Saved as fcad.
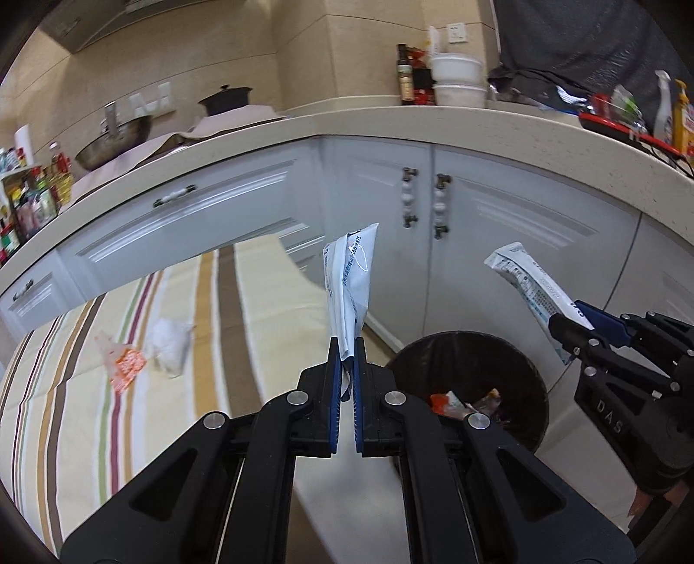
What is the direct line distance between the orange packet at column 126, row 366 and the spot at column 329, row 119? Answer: Around 63.2 centimeters.
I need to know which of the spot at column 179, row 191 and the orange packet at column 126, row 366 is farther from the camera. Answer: The spot at column 179, row 191.
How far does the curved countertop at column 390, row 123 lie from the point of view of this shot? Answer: Around 41.3 centimeters.
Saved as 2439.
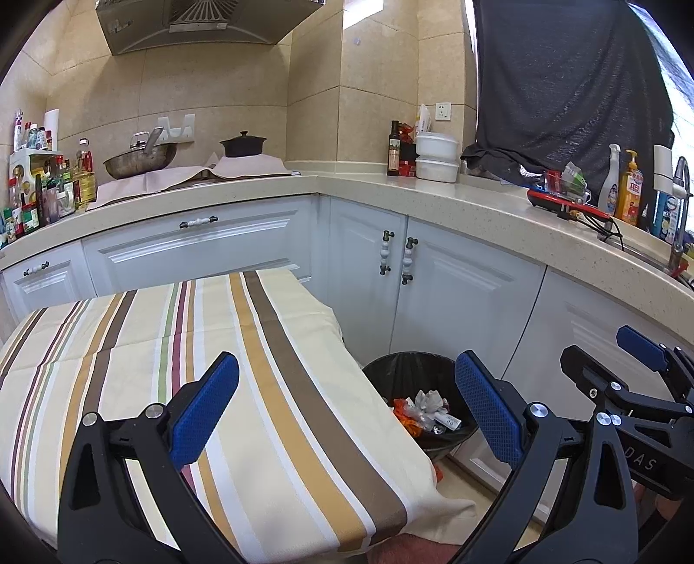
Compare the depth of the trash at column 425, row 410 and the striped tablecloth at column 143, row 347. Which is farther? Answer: The trash.
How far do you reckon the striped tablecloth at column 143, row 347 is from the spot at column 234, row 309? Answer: Around 16.9 centimeters.
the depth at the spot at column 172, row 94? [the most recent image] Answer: Around 80.7 centimeters.
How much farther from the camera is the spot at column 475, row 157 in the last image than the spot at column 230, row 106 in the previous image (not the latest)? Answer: 18.9 centimeters.
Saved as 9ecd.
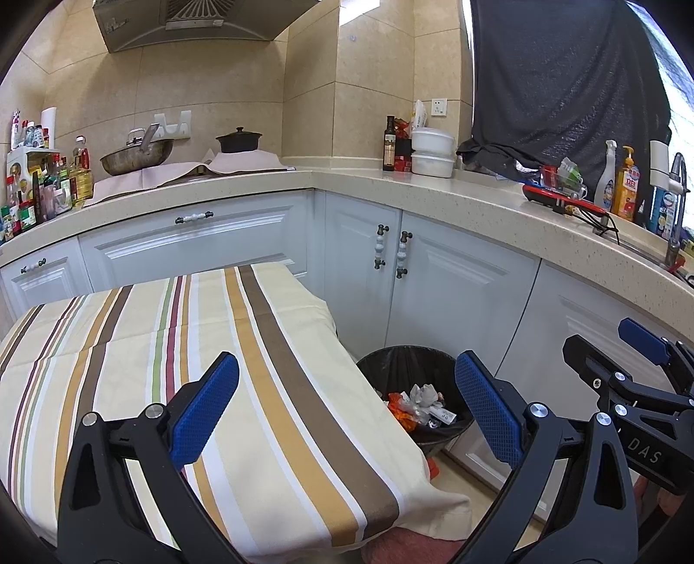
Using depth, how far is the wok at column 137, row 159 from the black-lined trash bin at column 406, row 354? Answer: Around 101.4 centimeters.
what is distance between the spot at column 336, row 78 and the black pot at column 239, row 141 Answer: Around 44.6 centimeters.
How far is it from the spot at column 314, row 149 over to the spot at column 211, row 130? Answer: Around 53.6 centimeters.
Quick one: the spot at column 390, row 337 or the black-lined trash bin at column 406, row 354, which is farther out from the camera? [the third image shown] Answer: The spot at column 390, row 337.
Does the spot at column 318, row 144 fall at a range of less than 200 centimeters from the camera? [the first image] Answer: Yes.
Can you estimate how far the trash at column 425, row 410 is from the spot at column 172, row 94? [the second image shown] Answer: Around 153.1 centimeters.
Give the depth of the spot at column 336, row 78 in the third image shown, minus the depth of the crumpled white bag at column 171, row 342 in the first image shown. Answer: 60.0 centimeters.
